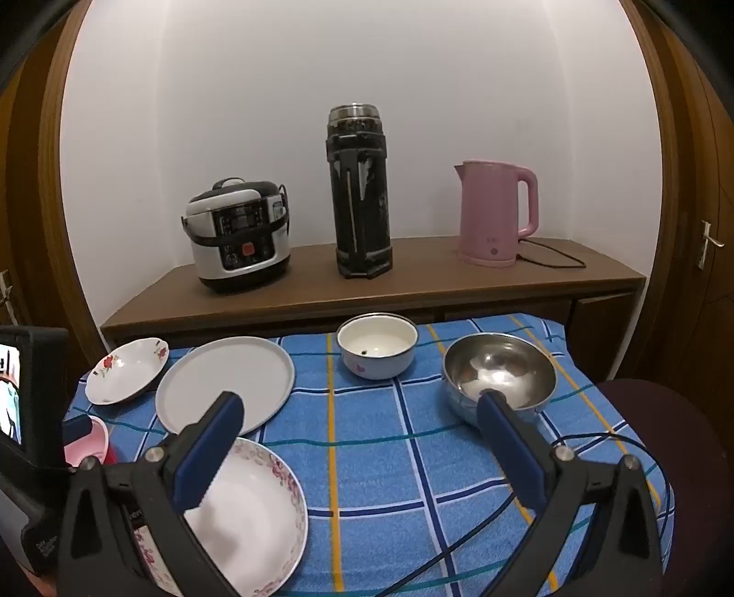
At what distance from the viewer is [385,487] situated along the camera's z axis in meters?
0.212

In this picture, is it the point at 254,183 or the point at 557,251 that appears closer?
the point at 254,183

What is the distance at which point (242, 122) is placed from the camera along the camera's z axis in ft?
2.012

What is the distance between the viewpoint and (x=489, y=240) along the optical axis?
534 mm

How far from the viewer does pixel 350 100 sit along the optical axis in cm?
61.6

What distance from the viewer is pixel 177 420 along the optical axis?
274mm

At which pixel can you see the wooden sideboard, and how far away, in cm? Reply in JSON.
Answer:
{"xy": [413, 280], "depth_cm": 50.3}

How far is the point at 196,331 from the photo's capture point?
45.2cm

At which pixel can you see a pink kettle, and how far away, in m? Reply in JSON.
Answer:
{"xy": [496, 213], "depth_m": 0.511}

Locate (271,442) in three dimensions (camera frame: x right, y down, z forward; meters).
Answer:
(-0.090, 0.134, 0.260)

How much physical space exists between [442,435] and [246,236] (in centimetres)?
44.2

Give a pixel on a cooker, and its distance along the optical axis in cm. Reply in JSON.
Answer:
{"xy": [239, 234], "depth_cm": 45.9}

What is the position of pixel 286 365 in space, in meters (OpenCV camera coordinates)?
(-0.098, 0.071, 0.368)

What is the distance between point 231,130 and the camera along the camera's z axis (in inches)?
24.37

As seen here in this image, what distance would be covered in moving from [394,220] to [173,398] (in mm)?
710

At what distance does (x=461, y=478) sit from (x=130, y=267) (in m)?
0.808

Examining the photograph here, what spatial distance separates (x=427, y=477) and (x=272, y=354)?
27.2 cm

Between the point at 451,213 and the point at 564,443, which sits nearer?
the point at 564,443

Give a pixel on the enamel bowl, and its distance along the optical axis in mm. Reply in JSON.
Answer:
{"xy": [376, 345], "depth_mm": 403}

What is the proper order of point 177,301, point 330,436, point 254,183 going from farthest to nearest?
point 177,301, point 254,183, point 330,436

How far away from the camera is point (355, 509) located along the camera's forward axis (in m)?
0.194

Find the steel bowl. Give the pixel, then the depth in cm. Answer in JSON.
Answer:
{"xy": [499, 372], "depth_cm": 29.4}

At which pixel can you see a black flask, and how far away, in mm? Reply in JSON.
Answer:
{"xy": [360, 193], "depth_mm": 448}
